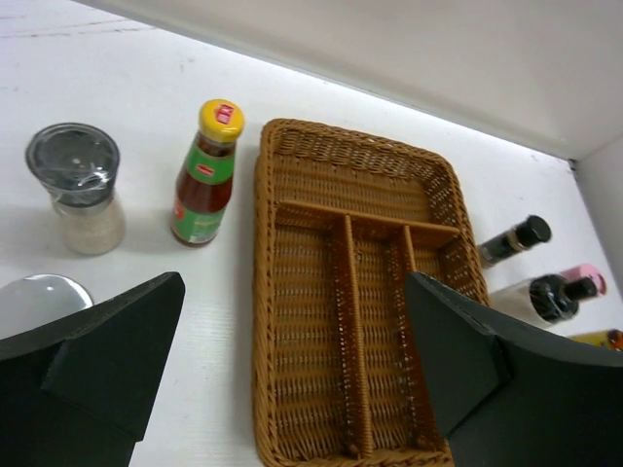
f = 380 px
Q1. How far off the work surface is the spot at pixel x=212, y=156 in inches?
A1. approx. 6.2 inches

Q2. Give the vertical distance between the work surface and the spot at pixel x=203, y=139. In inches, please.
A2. approx. 6.7 inches

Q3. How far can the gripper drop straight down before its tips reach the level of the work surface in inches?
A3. approx. 10.7 inches

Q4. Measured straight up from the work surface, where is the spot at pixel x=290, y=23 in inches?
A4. approx. 2.2 inches

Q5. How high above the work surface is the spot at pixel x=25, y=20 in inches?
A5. approx. 0.0 inches

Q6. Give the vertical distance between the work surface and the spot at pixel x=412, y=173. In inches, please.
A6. approx. 1.0 inches

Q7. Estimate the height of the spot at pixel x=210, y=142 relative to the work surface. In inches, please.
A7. approx. 6.8 inches

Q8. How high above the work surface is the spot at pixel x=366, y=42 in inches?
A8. approx. 2.7 inches

